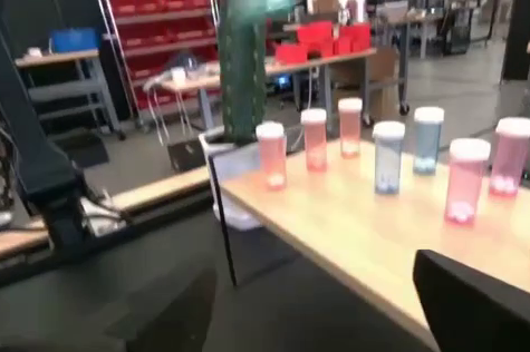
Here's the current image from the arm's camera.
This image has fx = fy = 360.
From the camera's view, which way should the pale blue bottle at (x=387, y=133) not be slid if it is meant to get closer to the pink bottle at (x=470, y=150) sideways: right or left? Left.
If the arm must grab whichever item is horizontally nearer the right edge of the image, which does it take, the pink bottle at (x=470, y=150) or the pale blue bottle at (x=387, y=133)? The pink bottle.
